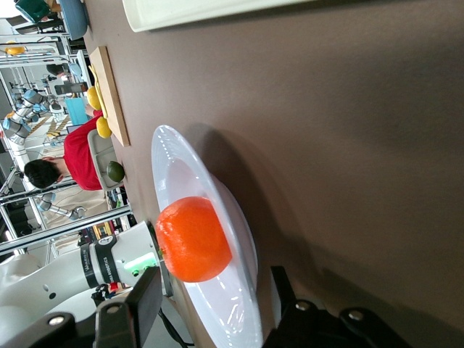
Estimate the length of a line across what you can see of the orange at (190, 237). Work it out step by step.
Actual size ~ 6.2 cm
Edges: (176, 201), (206, 279)
Size in pixels = sqrt((206 - 176)**2 + (279 - 201)**2) = 84 px
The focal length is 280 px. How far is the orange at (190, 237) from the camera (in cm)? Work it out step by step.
Distance = focal length * actual size / size in pixels = 280 * 6.2 / 84 = 20.7 cm
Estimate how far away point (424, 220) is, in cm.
9.4
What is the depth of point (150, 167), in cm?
53.4
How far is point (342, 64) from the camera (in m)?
0.106
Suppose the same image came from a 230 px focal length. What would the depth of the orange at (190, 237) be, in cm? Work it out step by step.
Distance = focal length * actual size / size in pixels = 230 * 6.2 / 84 = 17.0 cm
